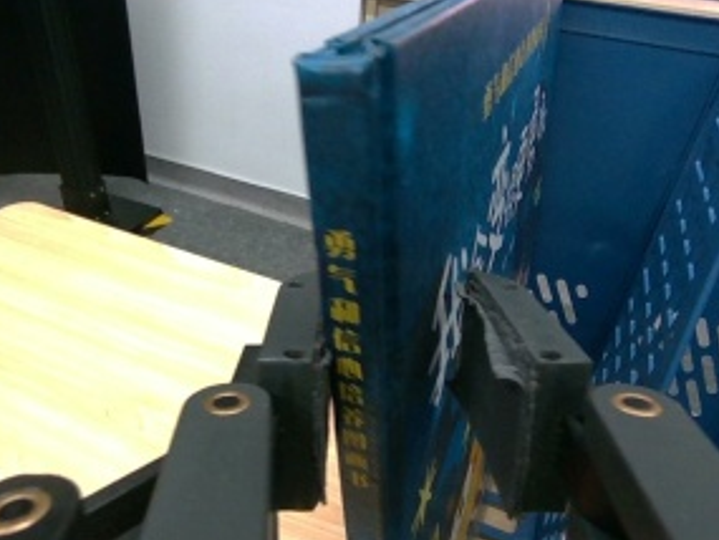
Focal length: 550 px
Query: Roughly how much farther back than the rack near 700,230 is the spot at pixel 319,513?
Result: 128 millimeters
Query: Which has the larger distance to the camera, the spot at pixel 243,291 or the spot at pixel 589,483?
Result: the spot at pixel 243,291
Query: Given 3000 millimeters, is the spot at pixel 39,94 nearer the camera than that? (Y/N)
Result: Y
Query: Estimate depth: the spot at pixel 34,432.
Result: 354 millimeters
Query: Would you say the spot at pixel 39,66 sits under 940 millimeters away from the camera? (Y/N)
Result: N
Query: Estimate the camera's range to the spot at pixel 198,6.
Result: 1498 millimeters
